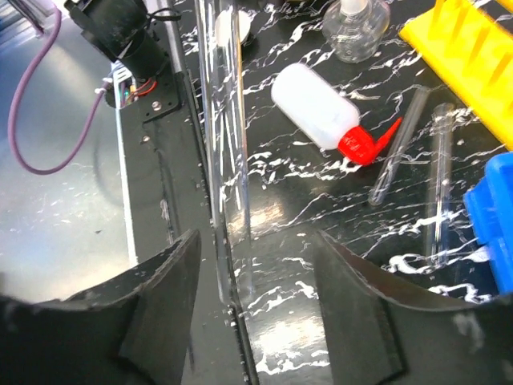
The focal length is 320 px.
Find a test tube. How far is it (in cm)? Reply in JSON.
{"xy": [403, 136], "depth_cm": 35.5}
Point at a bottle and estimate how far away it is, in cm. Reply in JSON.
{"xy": [355, 24], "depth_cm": 36.1}
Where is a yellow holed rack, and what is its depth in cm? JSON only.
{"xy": [467, 48], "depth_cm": 33.7}
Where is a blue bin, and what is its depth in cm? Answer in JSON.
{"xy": [490, 224], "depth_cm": 27.2}
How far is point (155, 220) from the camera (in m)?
0.432
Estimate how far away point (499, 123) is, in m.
0.322
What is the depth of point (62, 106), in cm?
57.4
